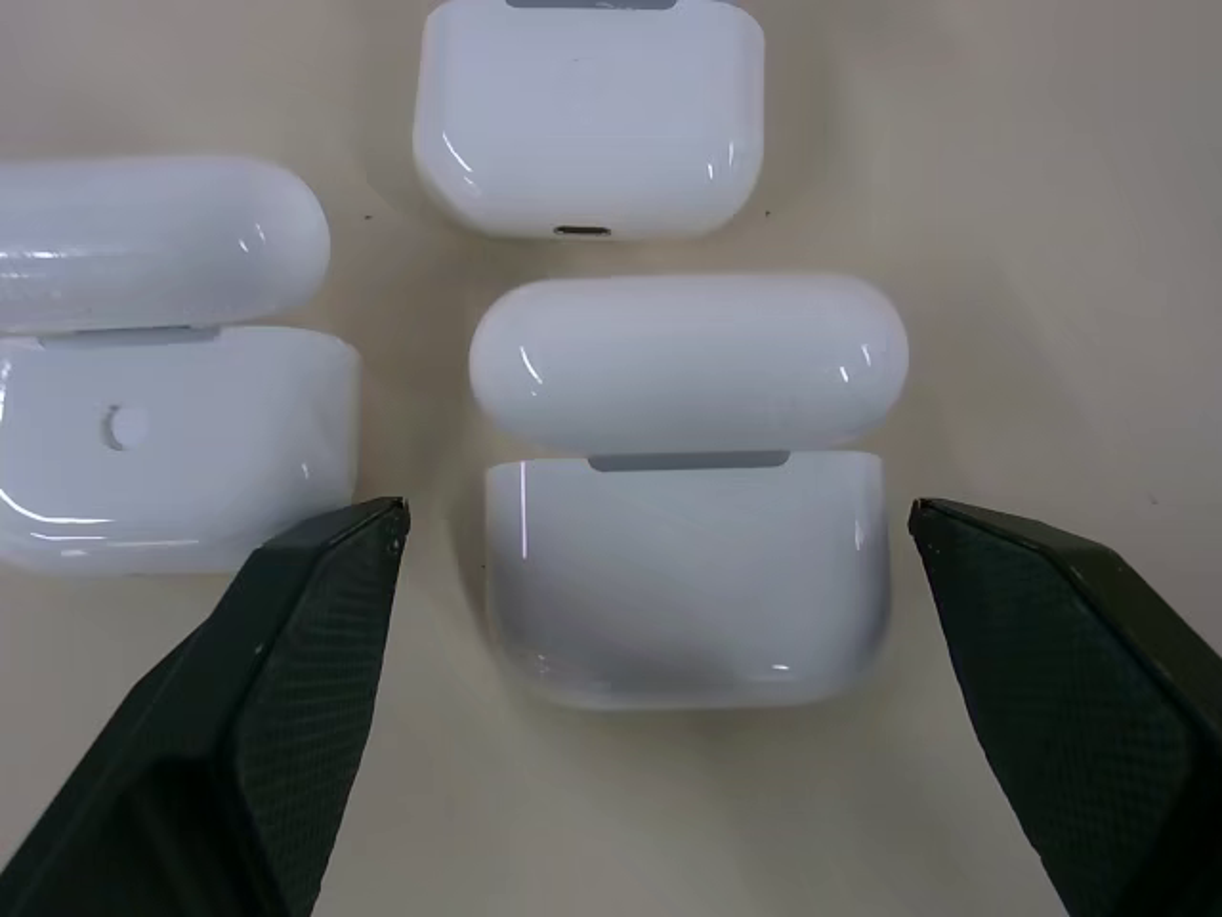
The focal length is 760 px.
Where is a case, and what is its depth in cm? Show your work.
Position in the image: (575, 119)
Edge pixels: (415, 119), (762, 119)
Size in pixels = 762 - 415 = 347 px
Actual size: about 5.1 cm
Depth = focal length * actual size / size in pixels = 760 * 5.1 / 347 = 11.2 cm
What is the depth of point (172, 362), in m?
0.09
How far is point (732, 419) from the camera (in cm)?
8.1
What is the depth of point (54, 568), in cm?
8.9
